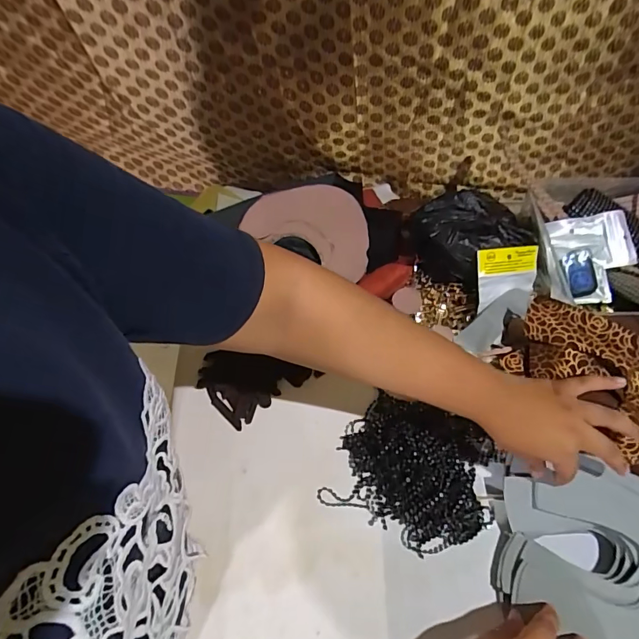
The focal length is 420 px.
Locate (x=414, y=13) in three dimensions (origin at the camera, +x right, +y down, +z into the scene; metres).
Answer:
(0.096, -0.310, 0.415)

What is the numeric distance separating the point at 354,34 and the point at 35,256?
419 millimetres

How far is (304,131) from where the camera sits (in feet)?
1.80

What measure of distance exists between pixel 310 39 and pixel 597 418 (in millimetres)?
471

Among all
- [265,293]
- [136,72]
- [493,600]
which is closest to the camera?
[265,293]

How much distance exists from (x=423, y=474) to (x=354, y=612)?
13.9 cm

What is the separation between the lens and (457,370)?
0.34 meters

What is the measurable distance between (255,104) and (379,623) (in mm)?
577

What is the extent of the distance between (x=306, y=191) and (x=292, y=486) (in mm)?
366

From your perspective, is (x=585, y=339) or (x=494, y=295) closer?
(x=585, y=339)

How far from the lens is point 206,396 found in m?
0.48

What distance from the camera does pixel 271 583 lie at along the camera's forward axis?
41.0cm

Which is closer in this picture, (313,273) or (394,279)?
(313,273)

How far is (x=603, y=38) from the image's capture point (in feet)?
1.38

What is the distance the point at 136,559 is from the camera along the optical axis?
0.687 ft

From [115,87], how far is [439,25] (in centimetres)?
38.7

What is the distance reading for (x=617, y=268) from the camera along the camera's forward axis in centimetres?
51.3

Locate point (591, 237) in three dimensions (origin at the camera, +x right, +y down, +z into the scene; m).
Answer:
(0.333, -0.102, 0.516)

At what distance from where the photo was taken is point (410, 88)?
489mm

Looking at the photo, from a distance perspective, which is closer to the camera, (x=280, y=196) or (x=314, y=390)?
(x=314, y=390)

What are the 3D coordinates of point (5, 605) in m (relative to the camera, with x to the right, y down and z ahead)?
(-0.118, 0.107, 0.163)

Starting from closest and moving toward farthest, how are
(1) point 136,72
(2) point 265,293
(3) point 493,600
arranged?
1. (2) point 265,293
2. (3) point 493,600
3. (1) point 136,72

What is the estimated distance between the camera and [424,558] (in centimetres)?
42.5
